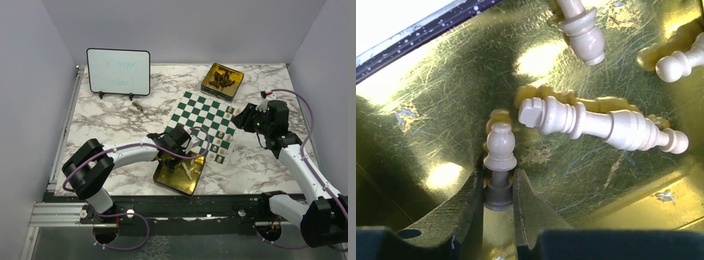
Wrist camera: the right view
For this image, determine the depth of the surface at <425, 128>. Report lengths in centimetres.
13.6 cm.
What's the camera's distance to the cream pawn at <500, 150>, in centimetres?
13.1 cm.
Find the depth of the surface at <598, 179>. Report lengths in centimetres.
16.3 cm.
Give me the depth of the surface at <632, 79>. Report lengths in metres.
0.140 m.
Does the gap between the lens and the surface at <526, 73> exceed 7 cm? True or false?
True.
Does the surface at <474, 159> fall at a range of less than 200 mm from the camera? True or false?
True.
